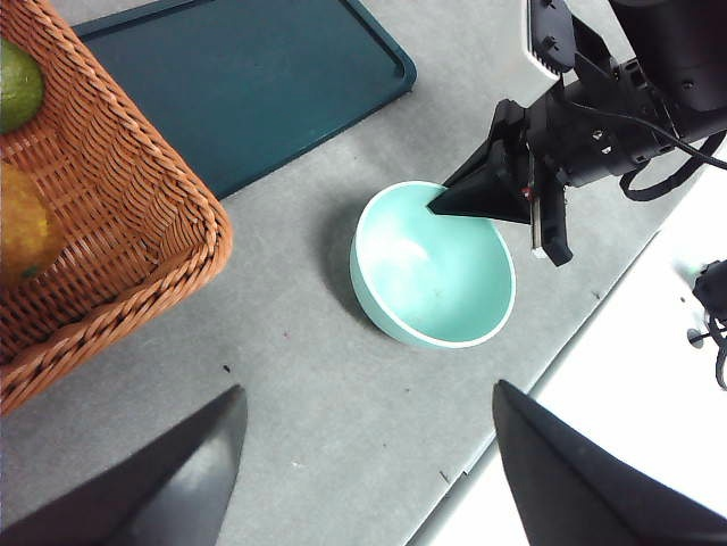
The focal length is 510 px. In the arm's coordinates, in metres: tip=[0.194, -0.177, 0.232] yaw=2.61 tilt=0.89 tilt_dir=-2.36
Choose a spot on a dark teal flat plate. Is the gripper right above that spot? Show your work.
Dark teal flat plate: pixel (251, 79)
Where the gripper would land: (267, 491)
Error right in the picture ≈ -0.043 m
Error up in the picture ≈ 0.297 m
Picture right, in the arm's axes = (cos(yaw), sin(yaw)) = (cos(2.61), sin(2.61)) = (-0.862, 0.507)
Picture up, in the arm's axes = (-sin(yaw), cos(yaw)) = (-0.507, -0.862)
Move = error right · picture right + error up · picture up = -0.043 · (-0.862, 0.507) + 0.297 · (-0.507, -0.862) = (-0.114, -0.278) m
New position = tip + move = (0.194, -0.177) + (-0.114, -0.278) = (0.080, -0.455) m
Distance to move = √((-0.114)² + (-0.278)²) = 0.300 m
Lined up (within 0.02 m)? 0.300 ≥ 0.02, so no
